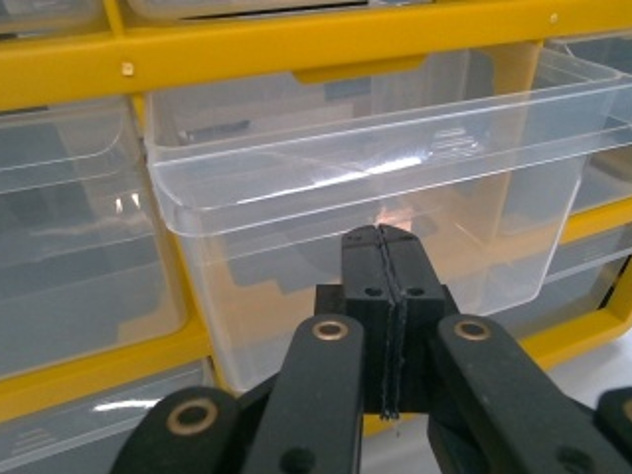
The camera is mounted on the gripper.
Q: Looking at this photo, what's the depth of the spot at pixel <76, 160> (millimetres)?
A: 100mm
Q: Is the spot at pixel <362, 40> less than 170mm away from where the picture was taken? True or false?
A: True
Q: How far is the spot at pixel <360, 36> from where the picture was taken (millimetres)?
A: 112mm
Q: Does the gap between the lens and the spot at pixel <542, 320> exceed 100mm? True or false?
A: True
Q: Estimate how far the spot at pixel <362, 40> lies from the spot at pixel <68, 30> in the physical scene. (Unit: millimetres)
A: 69mm
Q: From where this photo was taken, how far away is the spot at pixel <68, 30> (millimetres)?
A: 95mm
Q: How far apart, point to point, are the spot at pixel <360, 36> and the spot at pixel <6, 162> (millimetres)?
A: 90mm
